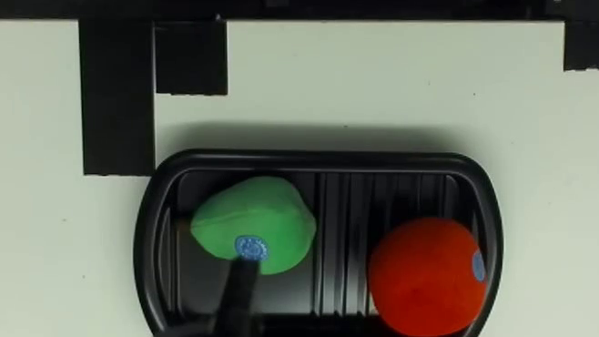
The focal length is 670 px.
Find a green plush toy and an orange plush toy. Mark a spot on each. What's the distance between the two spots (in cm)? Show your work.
Green plush toy: at (255, 219), depth ≈ 42.6 cm
Orange plush toy: at (425, 273), depth ≈ 42.3 cm
Difference in the image plane ≈ 11.3 cm
Depth difference = 42.6 - 42.3 = 0.3 cm
Distance = √(difference in the image plane² + depth difference²) = √(11.3² + 0.3²) = 11.3 cm
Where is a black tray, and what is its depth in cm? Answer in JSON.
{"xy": [368, 191], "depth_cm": 48.4}
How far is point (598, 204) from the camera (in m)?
0.505
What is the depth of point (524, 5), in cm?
50.0
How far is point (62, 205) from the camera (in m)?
0.481
